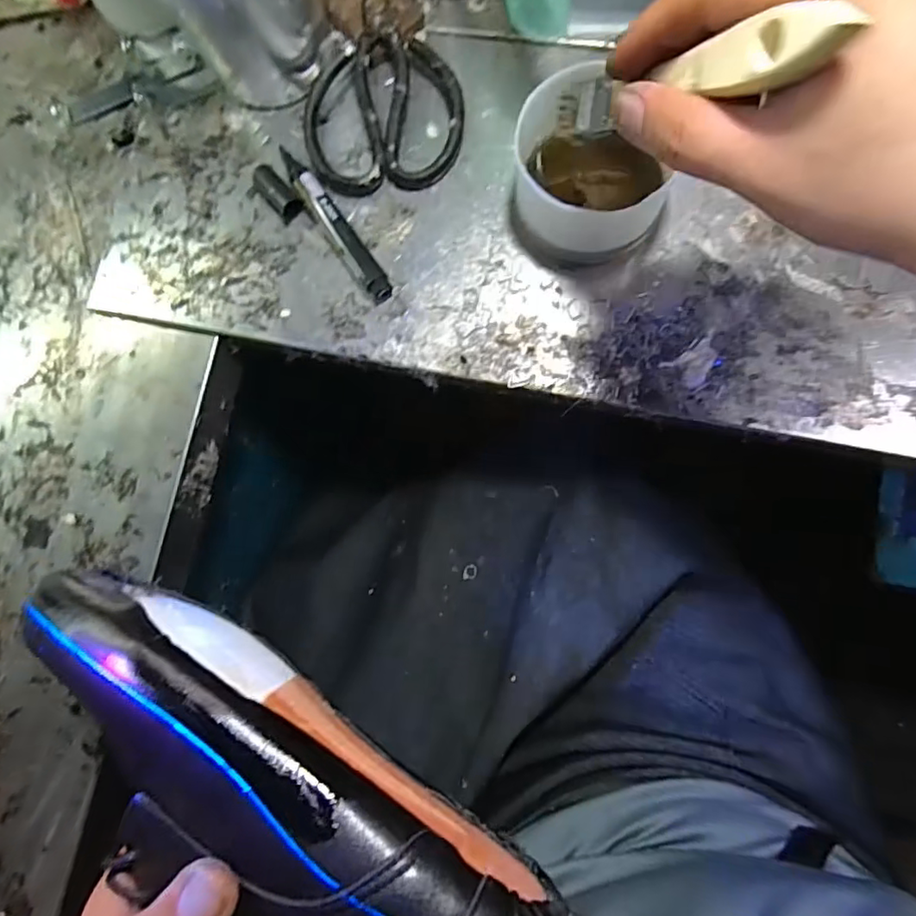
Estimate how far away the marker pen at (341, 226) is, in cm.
37.1
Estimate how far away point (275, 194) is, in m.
0.368
